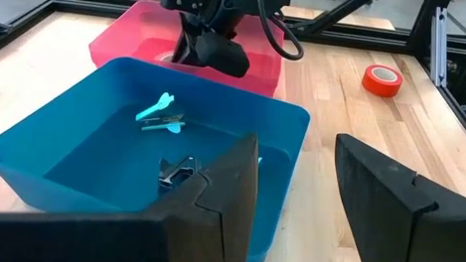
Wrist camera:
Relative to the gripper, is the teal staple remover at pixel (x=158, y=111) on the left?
yep
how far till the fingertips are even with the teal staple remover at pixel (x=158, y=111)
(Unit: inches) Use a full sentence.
In the gripper's forward direction, the gap from the tips to the teal staple remover at pixel (x=158, y=111) measures 10.6 inches.
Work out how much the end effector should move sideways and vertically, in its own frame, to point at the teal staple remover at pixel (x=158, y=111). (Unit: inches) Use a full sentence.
In the end effector's frame, pointing the fingers straight at the teal staple remover at pixel (x=158, y=111) calls for a shift of 5.8 inches to the left and 4.2 inches down.
